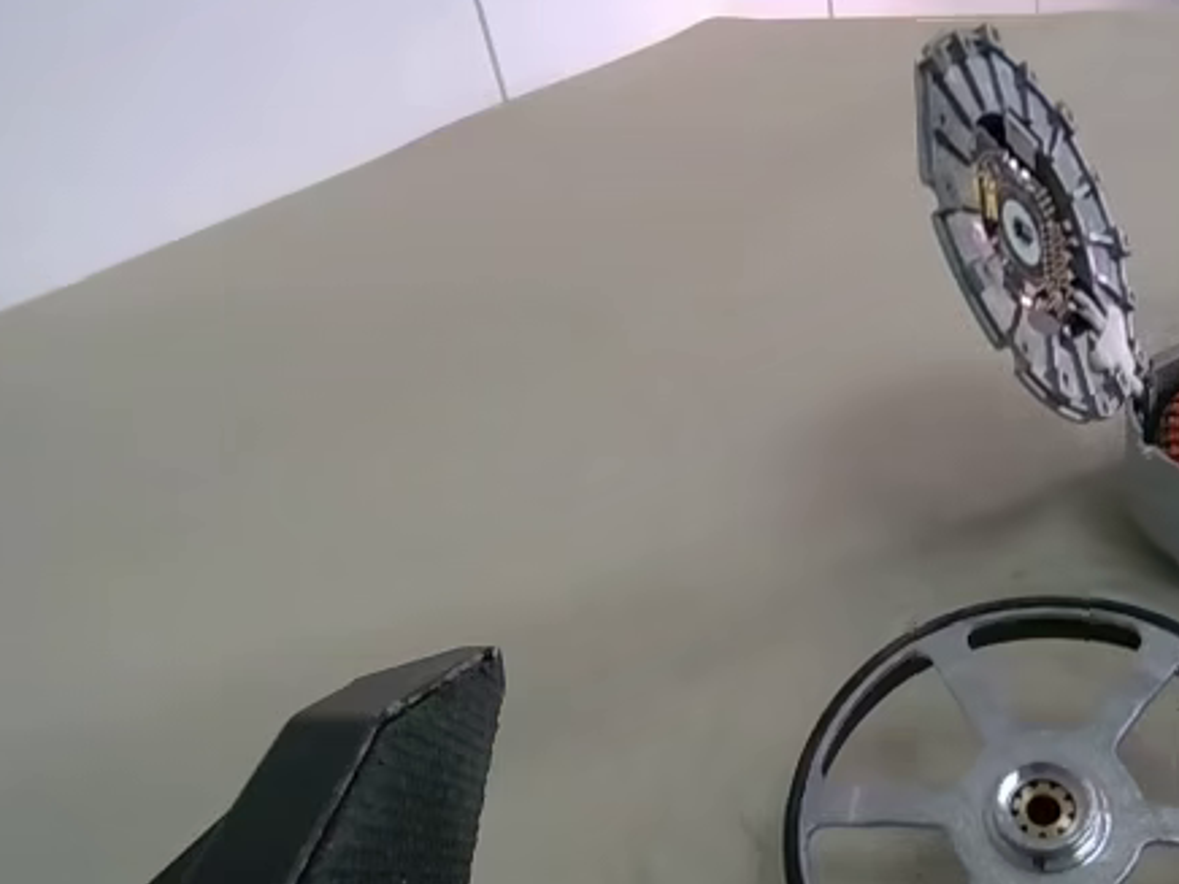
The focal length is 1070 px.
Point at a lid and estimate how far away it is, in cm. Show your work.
Location: (1028, 236)
Opposite edges: (942, 35), (1106, 414)
Size in the image = √((1106 − 942)² + (414 − 35)²) = 413 px
Physical size ≈ 8.6 cm
Distance = focal length × physical size / size in the image = 1070 × 8.6 / 413 = 22.3 cm
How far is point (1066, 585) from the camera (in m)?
0.245
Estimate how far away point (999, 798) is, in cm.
16.8
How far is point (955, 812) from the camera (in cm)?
17.1
